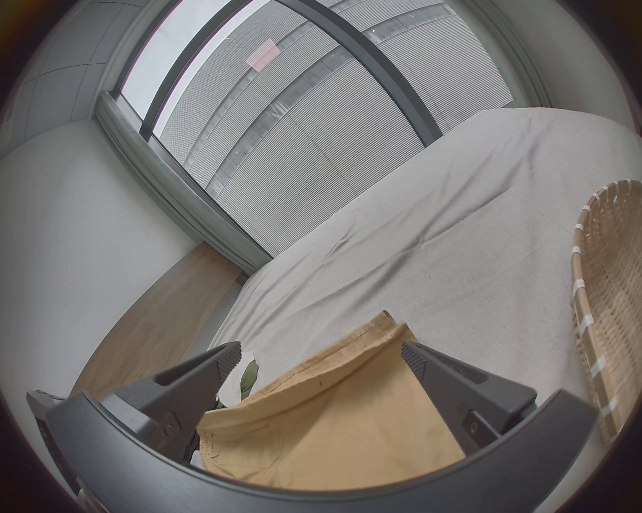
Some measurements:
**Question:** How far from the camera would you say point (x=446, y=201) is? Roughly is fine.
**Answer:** 34 centimetres

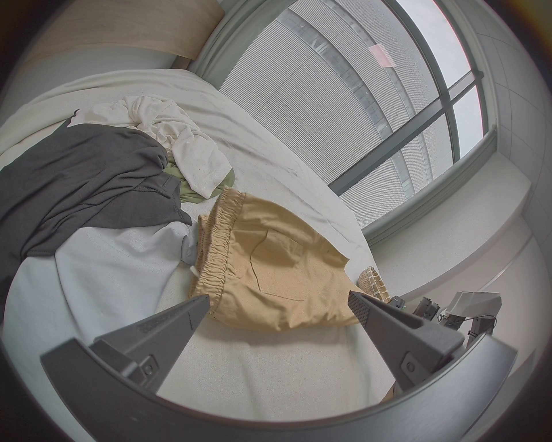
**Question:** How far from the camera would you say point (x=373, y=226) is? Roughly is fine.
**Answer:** 159 centimetres

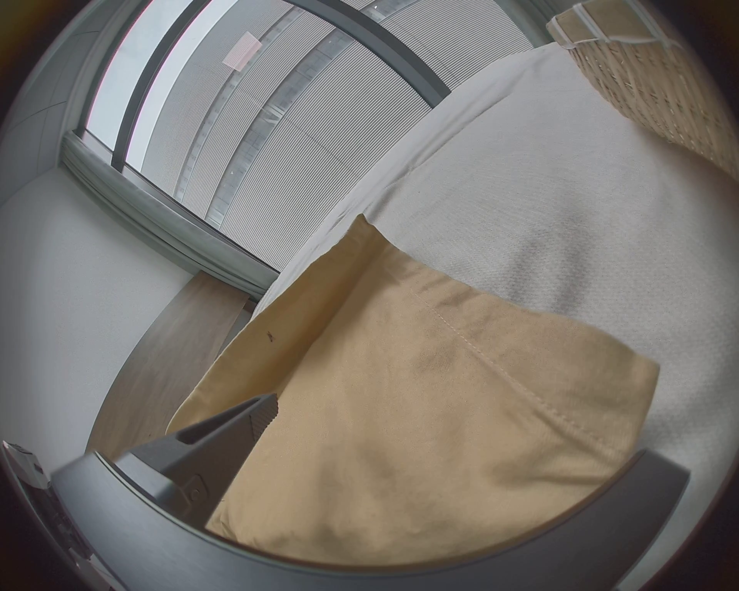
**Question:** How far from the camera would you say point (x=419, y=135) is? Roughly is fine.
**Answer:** 41 centimetres

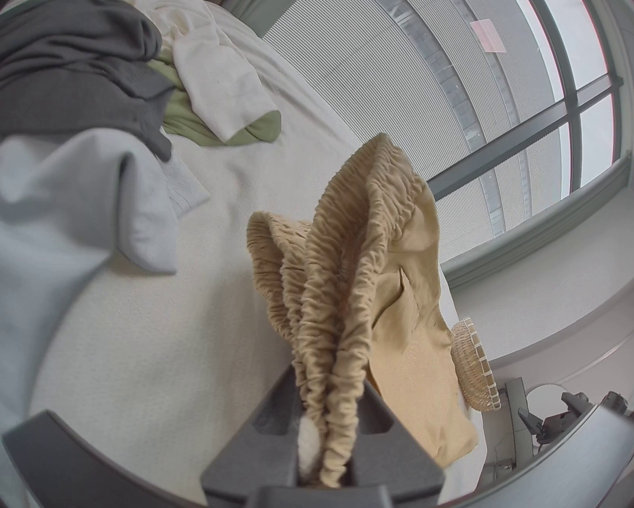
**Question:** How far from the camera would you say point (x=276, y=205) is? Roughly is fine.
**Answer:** 17 centimetres

